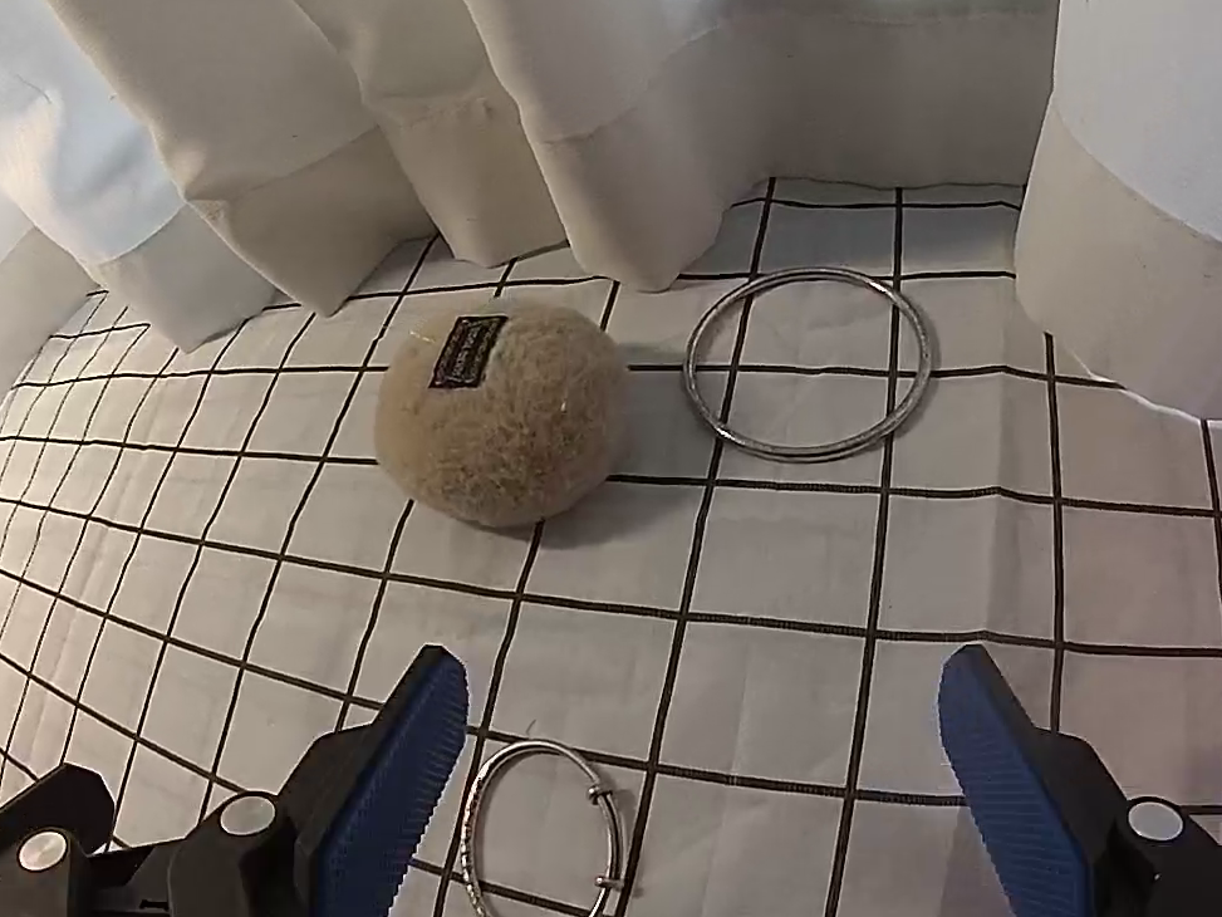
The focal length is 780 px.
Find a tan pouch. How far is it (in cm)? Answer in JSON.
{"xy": [502, 420], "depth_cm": 19.2}
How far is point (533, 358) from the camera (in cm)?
19.6
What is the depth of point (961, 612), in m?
0.179
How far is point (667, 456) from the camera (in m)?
0.222
